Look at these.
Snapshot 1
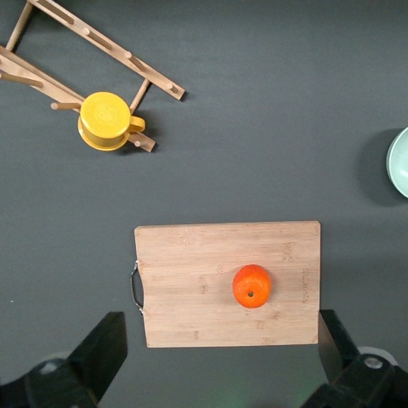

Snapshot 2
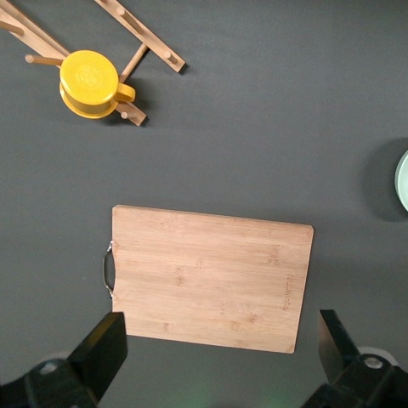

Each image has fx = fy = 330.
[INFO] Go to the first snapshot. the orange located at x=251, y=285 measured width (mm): 66
